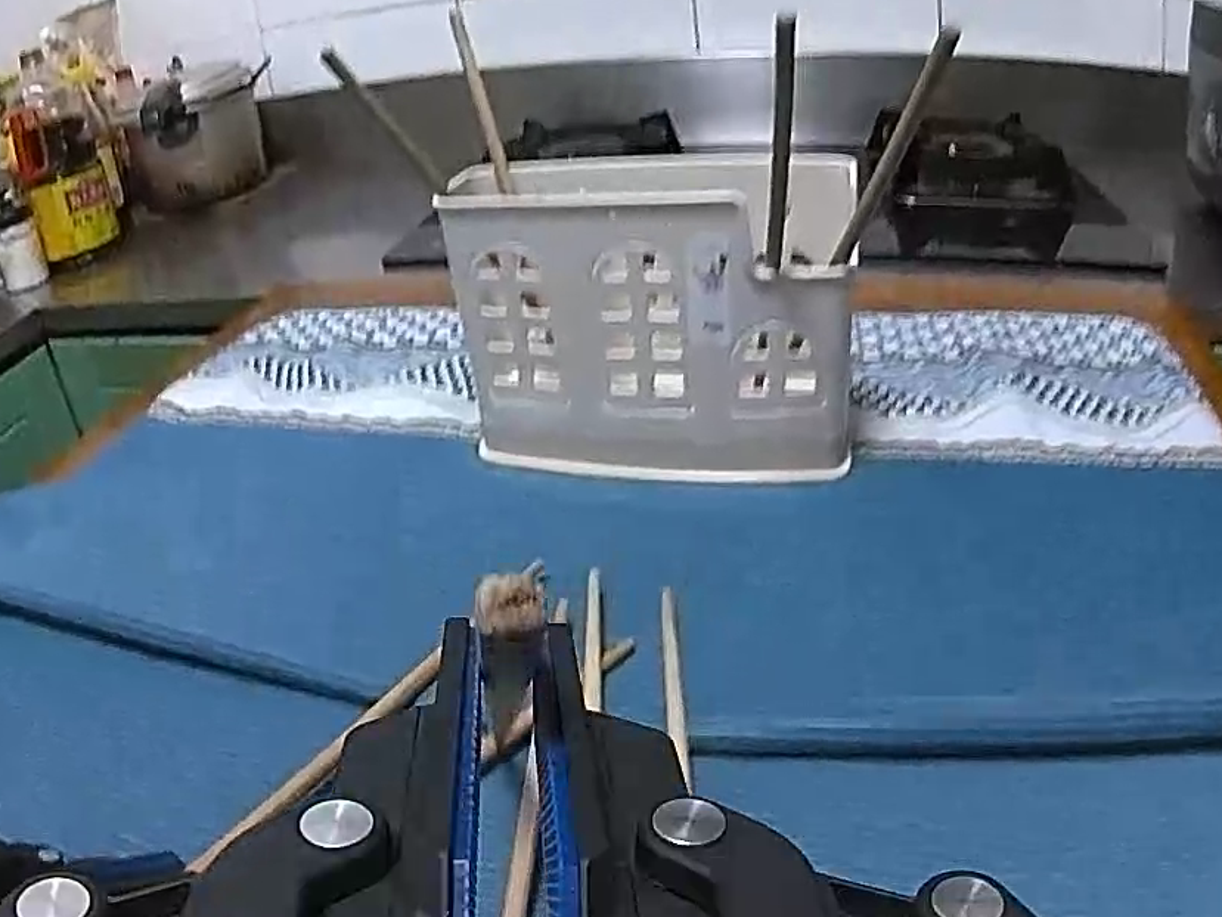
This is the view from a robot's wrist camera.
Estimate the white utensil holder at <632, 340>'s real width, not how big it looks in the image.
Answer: 18.5 centimeters.
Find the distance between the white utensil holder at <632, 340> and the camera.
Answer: 41.8 centimeters.
